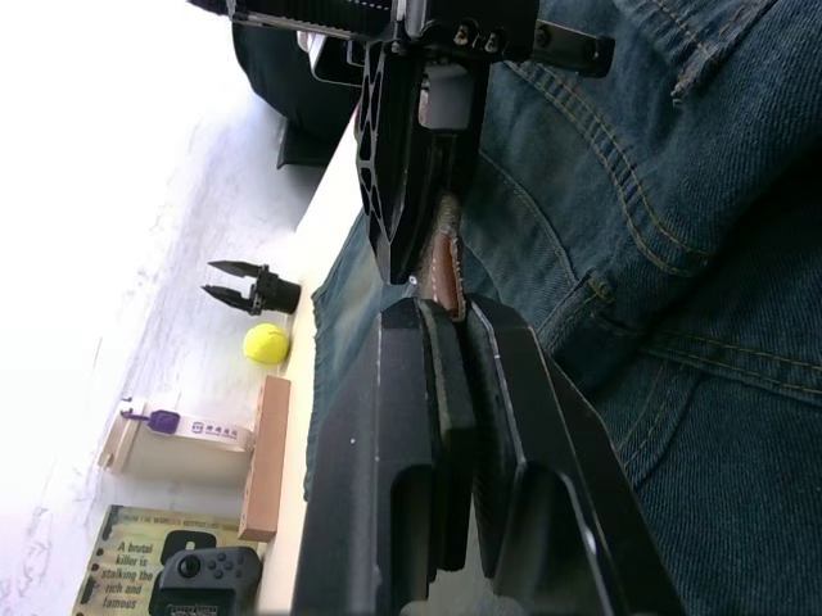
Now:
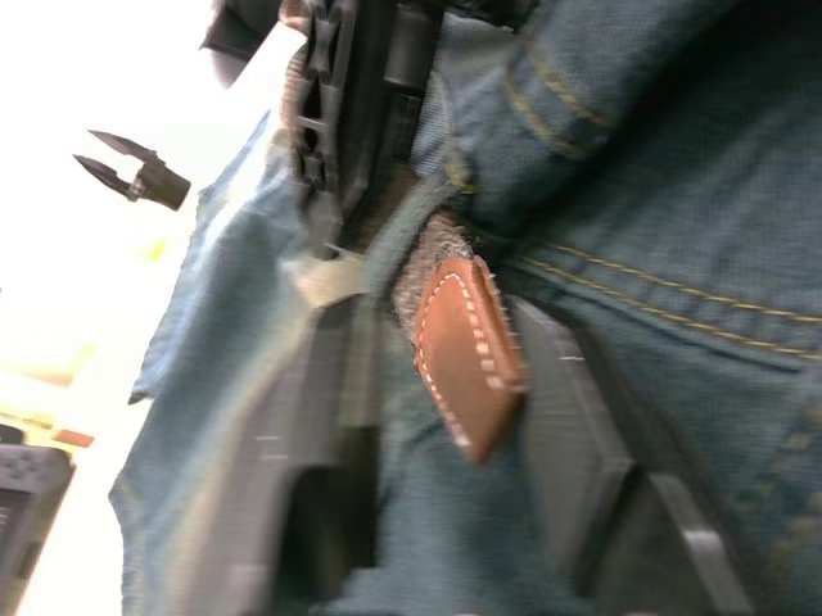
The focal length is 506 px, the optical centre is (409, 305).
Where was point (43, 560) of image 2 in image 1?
out of view
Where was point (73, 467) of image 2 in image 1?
[262, 561]
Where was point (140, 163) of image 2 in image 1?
[255, 280]
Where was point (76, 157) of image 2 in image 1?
[204, 288]
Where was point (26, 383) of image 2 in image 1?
[206, 491]
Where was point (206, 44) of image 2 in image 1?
[283, 162]
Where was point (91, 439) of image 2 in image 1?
[272, 534]
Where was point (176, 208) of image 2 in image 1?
[292, 312]
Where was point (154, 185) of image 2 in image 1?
[270, 296]
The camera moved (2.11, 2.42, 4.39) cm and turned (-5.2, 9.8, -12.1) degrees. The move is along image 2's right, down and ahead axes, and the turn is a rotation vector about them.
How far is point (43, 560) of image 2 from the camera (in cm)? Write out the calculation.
Same point in image 1: out of view, so can't triangulate
Depth by eye ~ 42.2 cm
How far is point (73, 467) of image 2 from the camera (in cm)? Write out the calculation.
Same point in image 1: (262, 561)
Lens distortion: small
With the camera's turn undone = (262, 561) rotated by (5.2, -9.8, 12.1) degrees = (122, 476)
Disparity in x = 122 - 73 = 49 px
Pixels from centre = 122 - 409 = -287 px
Depth = (focal length * move right - pixels from centre * move ahead) / disparity = (506 * 2.11 - (-287) * 4.39) / 49 = (1067.66 - (-1259.93)) / 49 = 2327.59 / 49 = 47.5 cm
